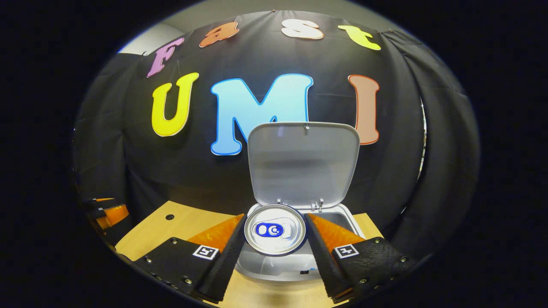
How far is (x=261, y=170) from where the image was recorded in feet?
0.80

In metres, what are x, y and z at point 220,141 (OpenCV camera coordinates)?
(-0.186, -0.065, 0.439)

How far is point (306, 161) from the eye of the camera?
0.737 feet

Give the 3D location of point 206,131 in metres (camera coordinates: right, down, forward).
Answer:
(-0.243, -0.107, 0.441)

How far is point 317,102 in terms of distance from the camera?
0.39 meters

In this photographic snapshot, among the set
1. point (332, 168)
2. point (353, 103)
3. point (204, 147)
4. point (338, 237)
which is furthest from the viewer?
point (204, 147)

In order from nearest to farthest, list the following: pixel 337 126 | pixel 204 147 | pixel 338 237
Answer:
pixel 338 237
pixel 337 126
pixel 204 147

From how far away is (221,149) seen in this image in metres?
0.45

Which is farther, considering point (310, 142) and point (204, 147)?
point (204, 147)

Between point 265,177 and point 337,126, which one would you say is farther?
point 265,177

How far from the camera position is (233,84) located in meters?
0.38

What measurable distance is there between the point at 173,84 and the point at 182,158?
1.298ft

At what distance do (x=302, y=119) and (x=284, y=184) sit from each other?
249 millimetres

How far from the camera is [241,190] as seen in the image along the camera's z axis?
503mm

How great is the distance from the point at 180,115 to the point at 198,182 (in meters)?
0.32

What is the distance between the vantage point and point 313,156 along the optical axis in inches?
8.63

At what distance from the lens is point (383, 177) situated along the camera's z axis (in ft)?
1.49

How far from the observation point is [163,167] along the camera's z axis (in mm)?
511

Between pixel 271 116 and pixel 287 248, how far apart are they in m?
0.38

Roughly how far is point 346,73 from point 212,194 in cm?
76.3

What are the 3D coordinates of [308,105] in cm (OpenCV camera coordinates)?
(10.8, -18.8, 38.7)

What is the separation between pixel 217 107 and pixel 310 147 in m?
0.36
